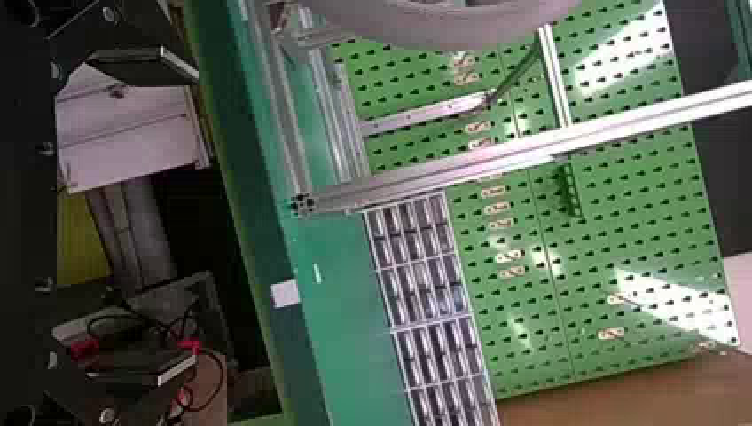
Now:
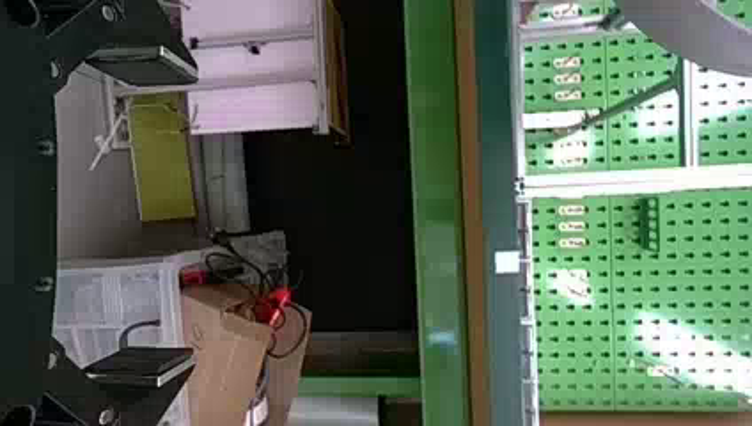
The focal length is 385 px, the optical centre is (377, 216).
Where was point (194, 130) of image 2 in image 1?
[72, 188]
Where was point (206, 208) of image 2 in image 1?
[123, 263]
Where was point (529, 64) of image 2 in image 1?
[423, 54]
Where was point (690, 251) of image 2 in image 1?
[615, 209]
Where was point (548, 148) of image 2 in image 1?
[458, 134]
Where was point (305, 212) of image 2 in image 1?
[230, 245]
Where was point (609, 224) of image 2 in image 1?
[532, 198]
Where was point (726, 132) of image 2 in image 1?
[623, 87]
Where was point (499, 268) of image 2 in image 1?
[278, 303]
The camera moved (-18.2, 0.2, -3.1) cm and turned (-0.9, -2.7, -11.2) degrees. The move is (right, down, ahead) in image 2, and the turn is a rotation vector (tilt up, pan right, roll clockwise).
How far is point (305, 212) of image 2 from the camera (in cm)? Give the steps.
In image 1: (230, 245)
Lens distortion: small
Without the rotation = (230, 245) rotated by (0.9, 2.7, 11.2) degrees = (248, 212)
Shift in x = 248 - 305 = -57 px
Pixels from centre = 248 - 377 = -129 px
Depth = (focal length · move right - pixels from centre · move ahead) / shift = (385 · (-18.2) - (-129) · (-3.1)) / (-57) = (-7007 - 399.9) / (-57) = -7406.9 / (-57) = 129.9 cm
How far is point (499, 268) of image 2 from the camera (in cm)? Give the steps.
In image 1: (278, 303)
Lens distortion: small
Without the rotation = (278, 303) rotated by (0.9, 2.7, 11.2) degrees = (283, 277)
Shift in x = 283 - 499 = -216 px
Pixels from centre = 283 - 377 = -94 px
Depth = (focal length · move right - pixels from centre · move ahead) / shift = (385 · (-18.2) - (-94) · (-3.1)) / (-216) = (-7007 - 291.4) / (-216) = -7298.4 / (-216) = 33.8 cm
